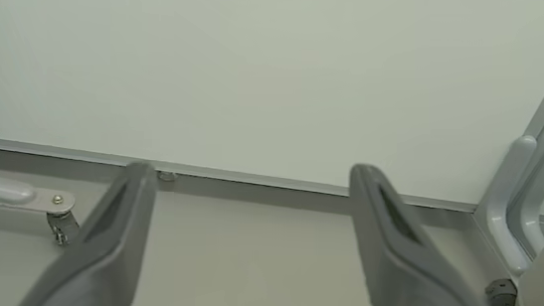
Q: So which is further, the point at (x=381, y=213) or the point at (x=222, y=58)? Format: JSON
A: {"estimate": "point at (x=222, y=58)"}
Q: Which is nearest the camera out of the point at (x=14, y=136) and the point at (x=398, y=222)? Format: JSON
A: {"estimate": "point at (x=398, y=222)"}
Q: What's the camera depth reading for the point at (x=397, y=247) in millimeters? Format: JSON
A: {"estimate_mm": 85}
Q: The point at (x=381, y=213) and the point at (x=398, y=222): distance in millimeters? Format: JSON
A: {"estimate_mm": 4}
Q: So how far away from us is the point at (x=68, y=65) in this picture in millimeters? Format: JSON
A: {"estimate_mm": 714}
